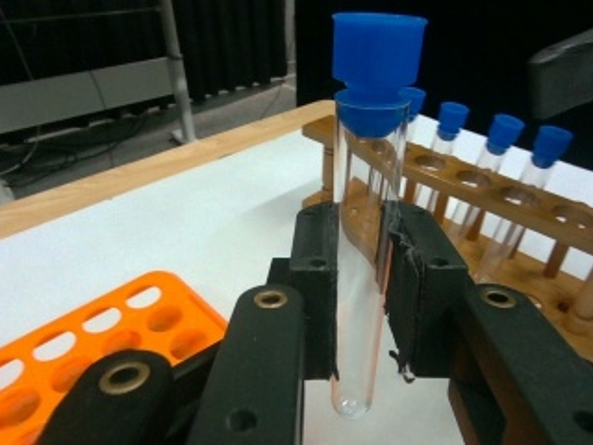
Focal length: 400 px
The distance from the camera to the spot at pixel 158,310 is 21.4 cm.
The spot at pixel 25,138 and the spot at pixel 378,219 differ in depth, and the closer of them is the spot at pixel 378,219.
Comparing the spot at pixel 286,186 and the spot at pixel 317,21, the smaller distance from the camera belongs to the spot at pixel 286,186.
The direct distance between the spot at pixel 110,36 and the spot at pixel 4,312 works out to 193.9 cm.
